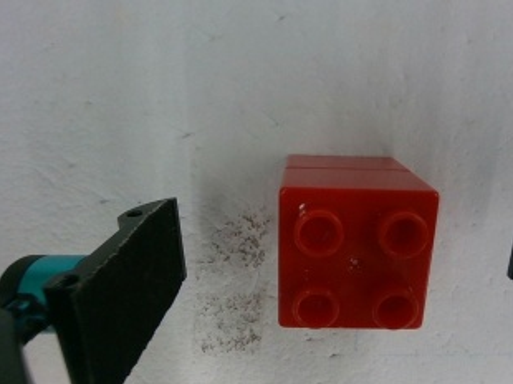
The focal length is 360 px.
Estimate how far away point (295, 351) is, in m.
0.13
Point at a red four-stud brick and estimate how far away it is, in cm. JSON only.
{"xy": [356, 252], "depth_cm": 7.1}
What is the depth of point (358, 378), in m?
0.13
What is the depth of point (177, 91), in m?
0.10
